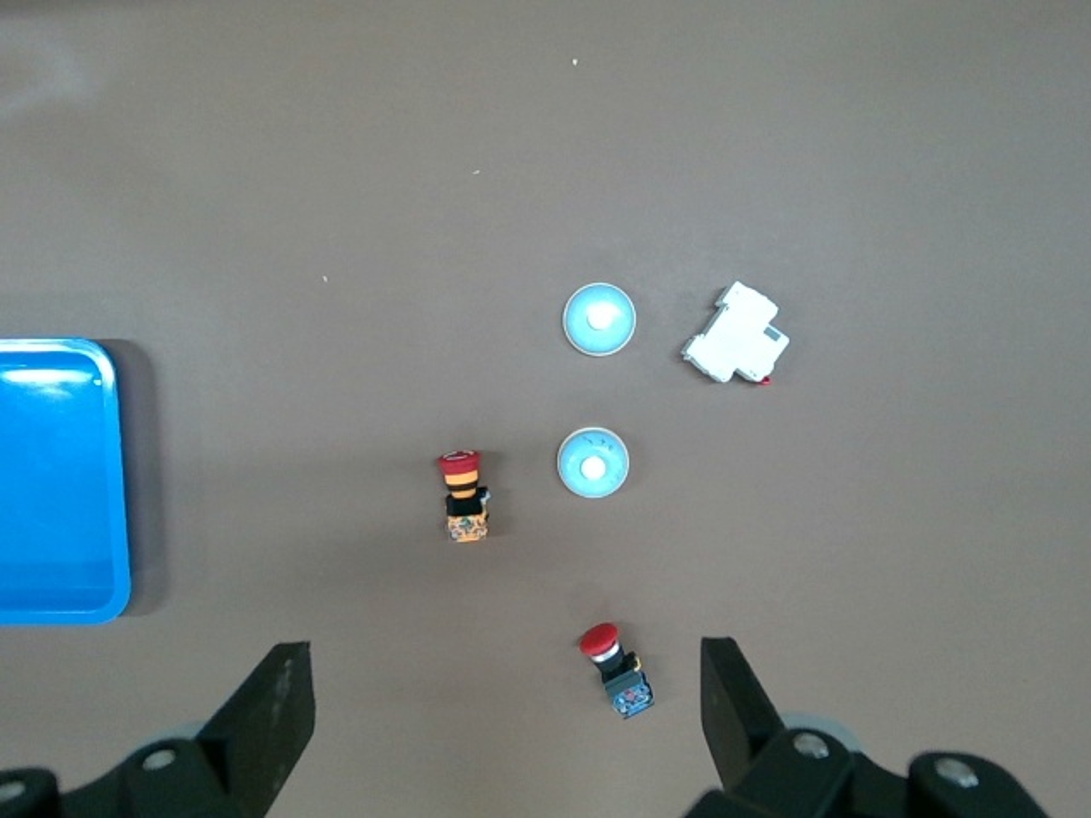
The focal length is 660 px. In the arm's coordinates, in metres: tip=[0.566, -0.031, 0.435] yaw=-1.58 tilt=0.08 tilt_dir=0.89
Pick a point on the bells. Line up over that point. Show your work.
Bells: at (592, 462)
Spot straight below the gripper: (564, 448)
Gap right in the image ~ 0.024 m
Gap up in the image ~ -0.011 m
Image right, in the arm's axes = (cos(yaw), sin(yaw)) = (cos(-1.58), sin(-1.58)) = (-0.009, -1.000)
Image up, in the arm's axes = (-sin(yaw), cos(yaw)) = (1.000, -0.009)
Move = gap right * image right + gap up * image up = 0.024 * (-0.009, -1.000) + (-0.011) * (1.000, -0.009) = (-0.011, -0.024) m
New position = tip + move = (0.566, -0.031) + (-0.011, -0.024) = (0.555, -0.055) m
Length of the move = sqrt((-0.011)**2 + (-0.024)**2) = 0.026 m
Lined up before moving (within 0.02 m)? 0.026 >= 0.02, so no
